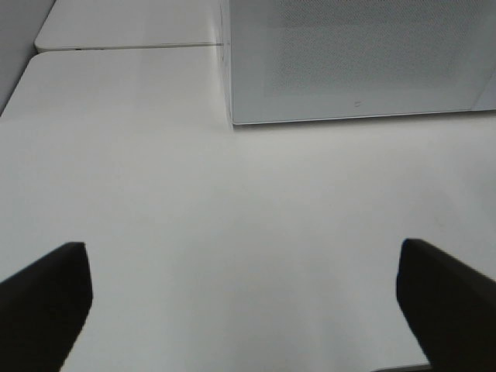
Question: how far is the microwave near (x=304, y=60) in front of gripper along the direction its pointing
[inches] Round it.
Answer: 14

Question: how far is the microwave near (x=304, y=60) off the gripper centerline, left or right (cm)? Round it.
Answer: right 7

